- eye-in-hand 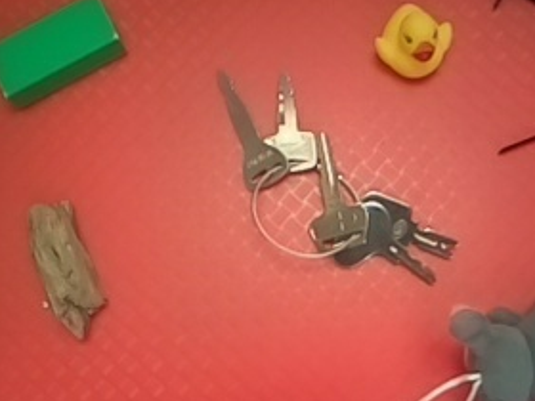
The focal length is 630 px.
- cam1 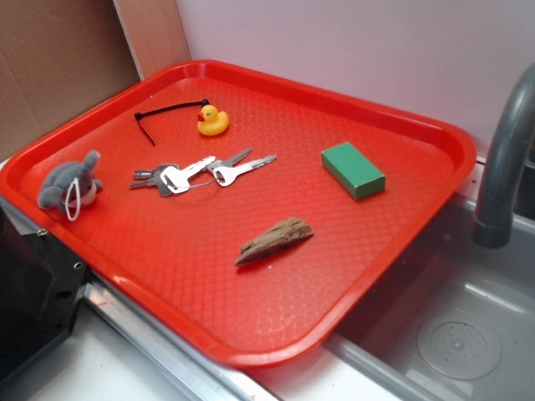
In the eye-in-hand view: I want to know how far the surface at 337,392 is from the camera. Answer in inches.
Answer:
10.8
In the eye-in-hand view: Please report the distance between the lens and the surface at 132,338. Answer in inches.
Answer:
11.2
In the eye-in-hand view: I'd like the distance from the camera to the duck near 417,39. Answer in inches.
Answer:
11.8
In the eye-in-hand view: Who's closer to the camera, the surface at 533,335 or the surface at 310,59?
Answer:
surface at 533,335
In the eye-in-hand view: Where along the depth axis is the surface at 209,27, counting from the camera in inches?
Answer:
12.4
